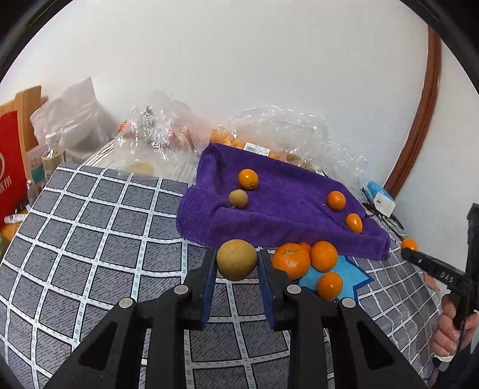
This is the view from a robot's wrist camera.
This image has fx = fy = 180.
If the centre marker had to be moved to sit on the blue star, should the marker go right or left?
Right.
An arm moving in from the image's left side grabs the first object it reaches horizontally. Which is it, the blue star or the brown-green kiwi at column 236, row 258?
The brown-green kiwi.
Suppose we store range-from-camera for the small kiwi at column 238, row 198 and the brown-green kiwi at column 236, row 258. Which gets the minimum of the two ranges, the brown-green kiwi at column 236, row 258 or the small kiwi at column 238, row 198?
The brown-green kiwi.
